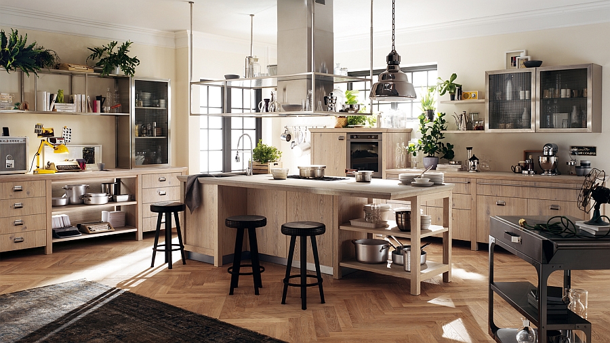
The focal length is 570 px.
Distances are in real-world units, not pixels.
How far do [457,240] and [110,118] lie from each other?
4666 mm

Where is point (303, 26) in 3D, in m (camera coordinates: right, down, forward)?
(-0.01, -1.39, 5.49)

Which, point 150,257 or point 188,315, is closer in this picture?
point 188,315

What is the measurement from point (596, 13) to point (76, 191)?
6197mm

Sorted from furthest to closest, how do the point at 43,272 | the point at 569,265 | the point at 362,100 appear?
the point at 362,100 → the point at 43,272 → the point at 569,265

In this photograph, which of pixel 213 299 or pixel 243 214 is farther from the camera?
pixel 243 214

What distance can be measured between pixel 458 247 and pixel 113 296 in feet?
12.9

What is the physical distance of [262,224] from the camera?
4859mm

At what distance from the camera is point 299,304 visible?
14.4 feet

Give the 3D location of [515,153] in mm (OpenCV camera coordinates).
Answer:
(2478, -211, 6703)

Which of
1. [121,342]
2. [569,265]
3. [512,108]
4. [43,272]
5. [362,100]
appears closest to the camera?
[569,265]

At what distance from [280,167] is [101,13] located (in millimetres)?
2784

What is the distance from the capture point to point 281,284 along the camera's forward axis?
497cm

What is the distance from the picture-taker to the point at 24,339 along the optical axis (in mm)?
3611

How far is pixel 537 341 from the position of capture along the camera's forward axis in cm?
296

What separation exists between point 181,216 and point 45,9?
280 centimetres

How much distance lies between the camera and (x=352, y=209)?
206 inches

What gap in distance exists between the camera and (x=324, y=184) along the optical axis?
5043 mm

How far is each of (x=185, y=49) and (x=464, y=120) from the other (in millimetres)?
3861

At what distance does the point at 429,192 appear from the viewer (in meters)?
4.74

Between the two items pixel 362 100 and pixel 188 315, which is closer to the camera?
pixel 188 315

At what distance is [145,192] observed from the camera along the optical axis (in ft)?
23.1

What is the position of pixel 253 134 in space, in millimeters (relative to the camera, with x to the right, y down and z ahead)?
(-801, -578, 8914)
